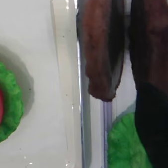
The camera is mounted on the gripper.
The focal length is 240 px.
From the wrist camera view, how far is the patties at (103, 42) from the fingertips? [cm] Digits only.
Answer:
4.4
